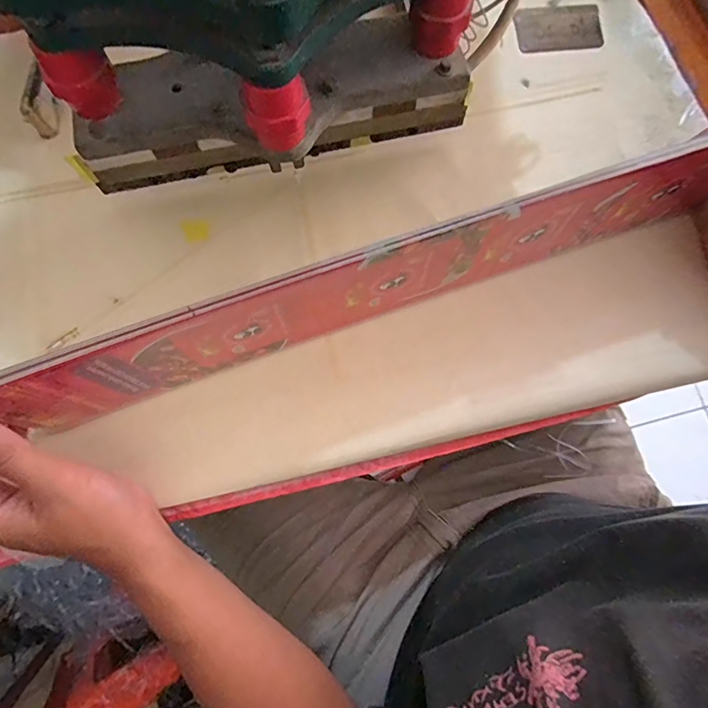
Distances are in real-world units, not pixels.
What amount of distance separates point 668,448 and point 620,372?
1119mm

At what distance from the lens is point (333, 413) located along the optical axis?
359 millimetres

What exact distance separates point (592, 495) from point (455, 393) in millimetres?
242

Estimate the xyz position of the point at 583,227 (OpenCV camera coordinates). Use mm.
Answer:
(176, -97, 354)

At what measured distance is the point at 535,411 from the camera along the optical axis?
0.368 meters

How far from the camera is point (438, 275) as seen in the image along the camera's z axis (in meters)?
0.340

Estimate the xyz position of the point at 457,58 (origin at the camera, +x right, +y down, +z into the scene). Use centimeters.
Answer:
(6.8, -19.3, 30.2)

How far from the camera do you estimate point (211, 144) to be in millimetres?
306

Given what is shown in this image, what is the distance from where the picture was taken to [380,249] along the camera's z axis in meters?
0.272

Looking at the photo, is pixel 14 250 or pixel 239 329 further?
pixel 14 250

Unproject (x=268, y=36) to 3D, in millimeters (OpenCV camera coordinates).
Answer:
(-42, -156, 224)

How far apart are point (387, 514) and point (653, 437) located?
109.4cm

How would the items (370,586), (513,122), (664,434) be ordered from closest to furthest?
(513,122) → (370,586) → (664,434)

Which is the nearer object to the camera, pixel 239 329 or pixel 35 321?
pixel 239 329

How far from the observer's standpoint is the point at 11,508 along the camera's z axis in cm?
26.2

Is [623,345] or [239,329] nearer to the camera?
[239,329]

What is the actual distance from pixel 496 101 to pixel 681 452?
121.5 cm

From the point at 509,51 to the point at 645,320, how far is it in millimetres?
276

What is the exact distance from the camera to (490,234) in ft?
1.001

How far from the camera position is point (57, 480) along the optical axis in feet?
0.878

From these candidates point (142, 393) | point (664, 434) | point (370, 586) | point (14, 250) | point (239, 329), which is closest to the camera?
point (239, 329)

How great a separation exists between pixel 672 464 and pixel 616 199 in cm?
122.1

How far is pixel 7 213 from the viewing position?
381mm
